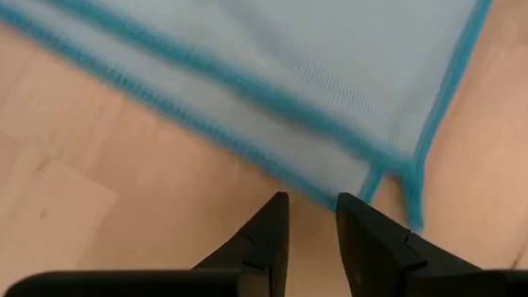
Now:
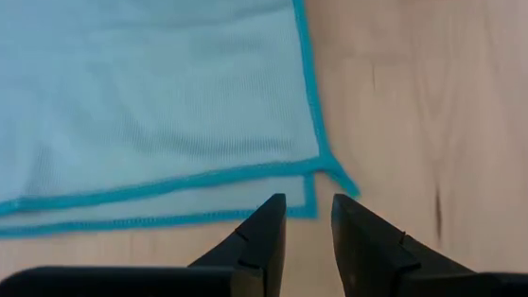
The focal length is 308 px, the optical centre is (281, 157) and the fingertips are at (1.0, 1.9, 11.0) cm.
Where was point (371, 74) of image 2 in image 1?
out of view
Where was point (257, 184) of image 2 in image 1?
[314, 138]
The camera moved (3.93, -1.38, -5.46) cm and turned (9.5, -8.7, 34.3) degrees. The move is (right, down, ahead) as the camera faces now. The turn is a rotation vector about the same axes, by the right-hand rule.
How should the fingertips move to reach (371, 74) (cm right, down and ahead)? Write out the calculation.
Same point in image 1: out of view, so can't triangulate
Estimated depth ≈ 17.1 cm
Right of the camera = (x - centre x) × depth / focal length = (371 - 281) × 17.1 / 308 = 5.0 cm
Down from the camera = (y - centre y) × depth / focal length = (74 - 157) × 17.1 / 308 = -4.6 cm
From the fingertips = (right, down, depth) - fingertips = (5.0, -4.6, 17.1) - (1.0, 1.9, 11.0) = (4.0, -6.5, 6.1) cm
Between the fingers? no
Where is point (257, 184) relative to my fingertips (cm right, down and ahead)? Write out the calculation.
Same point in image 1: (314, 138)
Lens distortion: small
Without the rotation = (314, 138) rotated by (-9.5, 8.7, -34.3) degrees = (358, 157)
Shift in x = 358 - 257 = 101 px
Pixels from centre = 358 - 281 = 77 px
Depth = (focal length × move right - pixels from centre × move ahead) / shift = (308 × 3.93 - 77 × (-5.46)) / 101 = (1210.44 - (-420.42)) / 101 = 1630.86 / 101 = 16.1 cm
Right of the camera = (x - centre x) × depth / focal length = (257 - 281) × 16.1 / 308 = -1.3 cm
Down from the camera = (y - centre y) × depth / focal length = (184 - 157) × 16.1 / 308 = 1.4 cm
From the fingertips = (right, down, depth) - fingertips = (-1.3, 1.4, 16.1) - (1.0, 1.9, 11.0) = (-2.3, -0.5, 5.1) cm
Between the fingers? no
